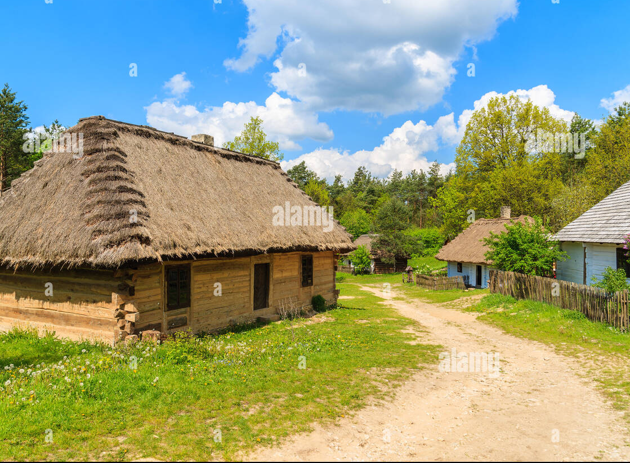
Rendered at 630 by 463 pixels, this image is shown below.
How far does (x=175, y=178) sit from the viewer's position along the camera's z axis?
12871 millimetres

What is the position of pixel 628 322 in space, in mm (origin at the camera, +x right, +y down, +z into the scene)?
(9288, 2707, 11951)

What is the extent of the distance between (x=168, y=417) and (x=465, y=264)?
2959 centimetres

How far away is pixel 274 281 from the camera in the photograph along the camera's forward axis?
14.9m

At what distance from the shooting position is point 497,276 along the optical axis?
2010 centimetres

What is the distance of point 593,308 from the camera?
522 inches

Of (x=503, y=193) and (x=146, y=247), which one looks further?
(x=503, y=193)

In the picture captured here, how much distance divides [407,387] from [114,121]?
11738mm

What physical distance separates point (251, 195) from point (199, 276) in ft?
16.6

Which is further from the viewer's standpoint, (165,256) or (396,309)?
(396,309)

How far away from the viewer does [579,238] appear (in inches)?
769

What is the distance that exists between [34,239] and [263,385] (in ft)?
24.4

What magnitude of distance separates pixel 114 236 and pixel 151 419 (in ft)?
16.3

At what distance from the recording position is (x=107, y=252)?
8936 millimetres

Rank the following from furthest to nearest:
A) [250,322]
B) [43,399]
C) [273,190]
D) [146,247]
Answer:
[273,190]
[250,322]
[146,247]
[43,399]

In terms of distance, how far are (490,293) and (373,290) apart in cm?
1131

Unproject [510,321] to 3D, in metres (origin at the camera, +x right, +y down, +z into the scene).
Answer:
(7.62, 3.52, 15.53)

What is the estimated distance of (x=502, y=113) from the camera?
37025 millimetres

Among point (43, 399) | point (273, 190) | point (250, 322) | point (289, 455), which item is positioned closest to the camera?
point (289, 455)

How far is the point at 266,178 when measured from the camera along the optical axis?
18144 mm

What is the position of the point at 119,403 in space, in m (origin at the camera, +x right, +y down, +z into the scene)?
(-3.12, 2.74, 6.12)

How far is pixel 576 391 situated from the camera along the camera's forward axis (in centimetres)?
795

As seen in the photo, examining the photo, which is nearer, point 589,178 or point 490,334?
point 490,334
